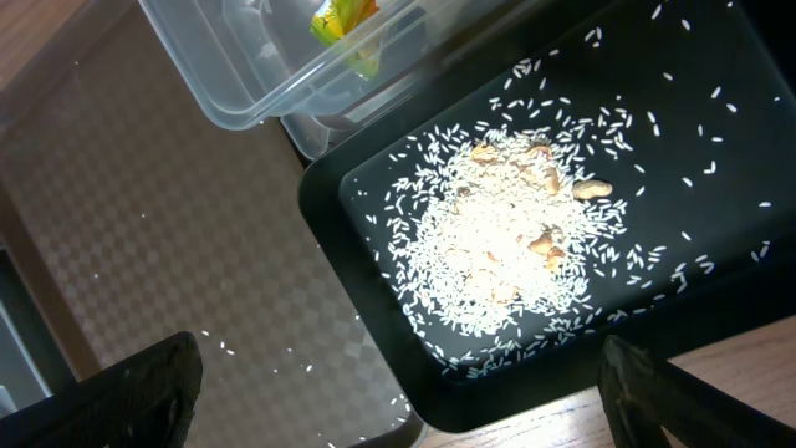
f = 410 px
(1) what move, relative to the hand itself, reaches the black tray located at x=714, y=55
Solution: 16.8 cm to the right, 6.4 cm up and 15.8 cm forward
